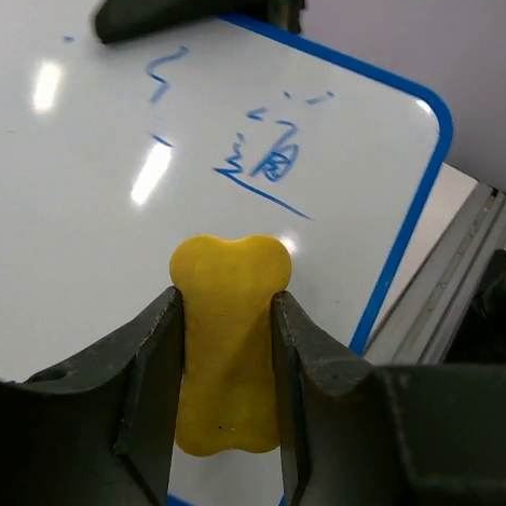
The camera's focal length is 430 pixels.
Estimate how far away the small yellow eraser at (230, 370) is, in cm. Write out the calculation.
True span ~ 6.6 cm
Edge pixels: (230, 241), (230, 448)
Span in pixels = 448 - 241 = 207 px
Depth = focal length * true span / span in pixels = 430 * 6.6 / 207 = 13.7 cm
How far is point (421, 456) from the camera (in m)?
0.031
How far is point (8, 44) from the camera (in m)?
0.197
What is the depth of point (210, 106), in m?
0.188
